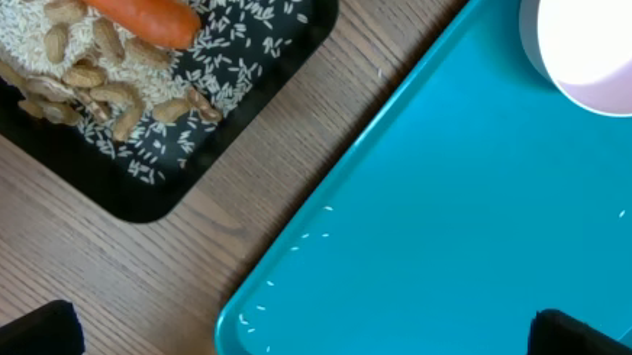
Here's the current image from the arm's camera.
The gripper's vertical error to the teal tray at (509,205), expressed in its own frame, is 10.6 centimeters down.
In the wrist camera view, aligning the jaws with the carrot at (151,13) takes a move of 8.5 centimeters to the left and 3.1 centimeters up.
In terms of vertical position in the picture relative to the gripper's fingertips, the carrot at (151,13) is further up.
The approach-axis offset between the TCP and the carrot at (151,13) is 19.7 centimeters.
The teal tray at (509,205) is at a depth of 33.9 centimeters.
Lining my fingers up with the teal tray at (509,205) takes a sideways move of 14.7 centimeters to the right.
